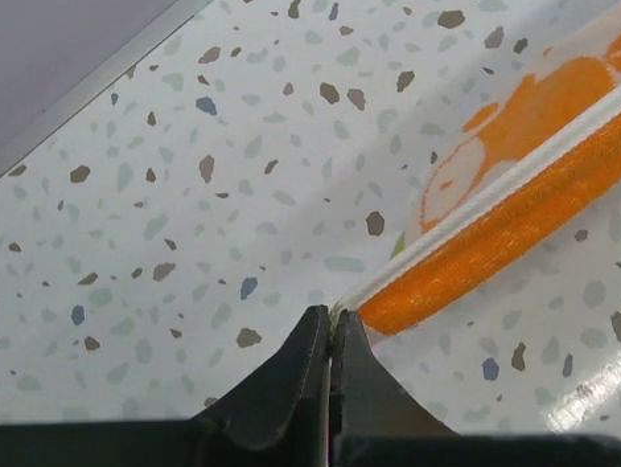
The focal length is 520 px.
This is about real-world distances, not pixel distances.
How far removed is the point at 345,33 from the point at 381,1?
0.04m

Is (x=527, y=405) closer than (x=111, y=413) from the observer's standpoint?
Yes

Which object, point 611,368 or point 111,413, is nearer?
point 611,368

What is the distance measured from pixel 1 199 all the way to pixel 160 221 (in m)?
0.15

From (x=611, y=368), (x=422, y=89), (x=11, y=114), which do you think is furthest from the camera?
(x=11, y=114)

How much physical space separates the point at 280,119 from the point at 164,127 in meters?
0.10

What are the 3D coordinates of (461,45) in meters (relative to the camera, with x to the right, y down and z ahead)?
(0.119, -0.147, 0.393)

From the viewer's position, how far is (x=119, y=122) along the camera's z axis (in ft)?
1.48

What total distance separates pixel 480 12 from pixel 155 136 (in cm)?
28.2

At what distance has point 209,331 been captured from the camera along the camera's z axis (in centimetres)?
40.8

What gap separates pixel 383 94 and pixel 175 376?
0.27 m

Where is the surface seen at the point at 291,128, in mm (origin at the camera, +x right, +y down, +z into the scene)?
(-15, -83, 415)

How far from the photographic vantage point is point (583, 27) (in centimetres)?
37.2

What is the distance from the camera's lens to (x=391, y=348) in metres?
0.38

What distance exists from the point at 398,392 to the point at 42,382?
0.43 m

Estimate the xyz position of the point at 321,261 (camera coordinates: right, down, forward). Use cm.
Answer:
(0.9, 2.1, 39.5)

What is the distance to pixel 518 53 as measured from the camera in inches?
15.04

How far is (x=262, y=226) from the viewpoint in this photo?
41.0cm

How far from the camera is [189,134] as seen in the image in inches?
17.12

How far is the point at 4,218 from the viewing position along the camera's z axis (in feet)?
1.52

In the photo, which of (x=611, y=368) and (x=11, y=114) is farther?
(x=11, y=114)

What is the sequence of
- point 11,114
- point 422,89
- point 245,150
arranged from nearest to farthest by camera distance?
point 422,89, point 245,150, point 11,114

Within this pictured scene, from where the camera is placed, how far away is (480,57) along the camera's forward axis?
1.274ft
